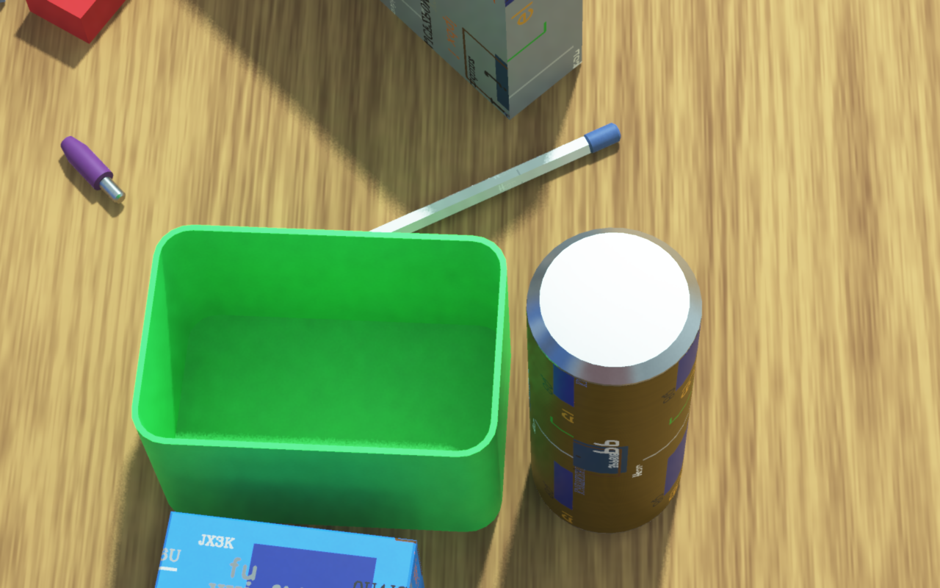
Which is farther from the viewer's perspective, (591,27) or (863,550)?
(591,27)

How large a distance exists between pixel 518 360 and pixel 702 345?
0.220ft

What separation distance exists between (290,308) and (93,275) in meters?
0.08

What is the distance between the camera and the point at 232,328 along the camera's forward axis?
817 millimetres

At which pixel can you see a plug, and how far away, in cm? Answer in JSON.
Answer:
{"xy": [92, 168], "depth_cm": 84.3}

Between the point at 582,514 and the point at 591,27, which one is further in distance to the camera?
the point at 591,27

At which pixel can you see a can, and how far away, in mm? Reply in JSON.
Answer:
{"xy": [610, 376], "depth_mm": 662}

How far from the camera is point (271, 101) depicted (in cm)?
86.4

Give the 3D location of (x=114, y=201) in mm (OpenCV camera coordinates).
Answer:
(-134, -35, 841)

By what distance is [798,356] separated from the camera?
80.7 cm

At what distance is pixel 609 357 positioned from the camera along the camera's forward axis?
663mm

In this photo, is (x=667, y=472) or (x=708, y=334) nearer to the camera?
(x=667, y=472)

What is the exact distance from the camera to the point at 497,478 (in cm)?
75.7

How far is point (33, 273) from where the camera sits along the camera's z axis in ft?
2.74

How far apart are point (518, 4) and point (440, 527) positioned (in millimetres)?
186

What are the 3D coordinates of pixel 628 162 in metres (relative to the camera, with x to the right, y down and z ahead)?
(0.060, -0.050, 0.846)

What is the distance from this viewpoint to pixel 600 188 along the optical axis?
0.84 m

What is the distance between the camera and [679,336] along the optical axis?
2.183 ft

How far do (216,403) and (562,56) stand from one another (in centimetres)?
18.7
